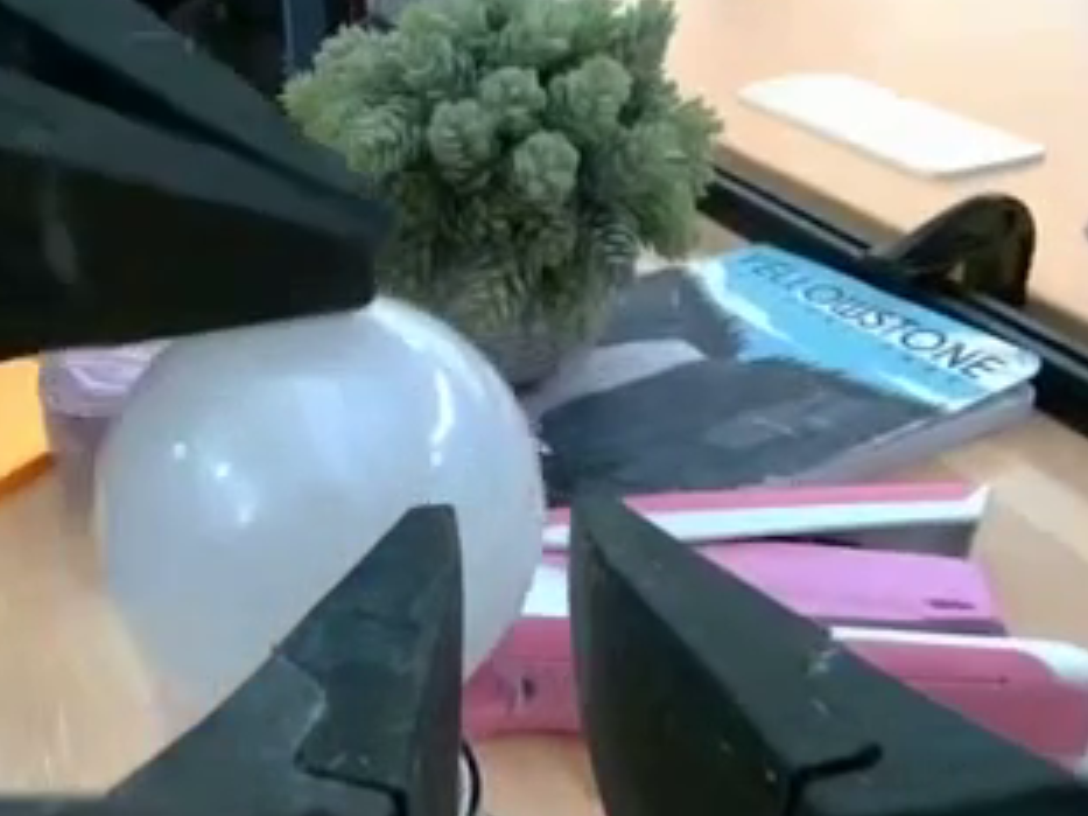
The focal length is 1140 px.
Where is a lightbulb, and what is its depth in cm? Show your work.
Position in the image: (320, 422)
Edge pixels: (103, 547), (535, 464)
Apparent size = √((535 - 103)² + (547 - 464)²) = 440 px
Physical size ≈ 5.5 cm
Depth = focal length × physical size / apparent size = 1140 × 5.5 / 440 = 14.2 cm
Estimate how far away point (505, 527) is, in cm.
13.8
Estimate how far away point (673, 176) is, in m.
0.361
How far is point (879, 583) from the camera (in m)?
0.287
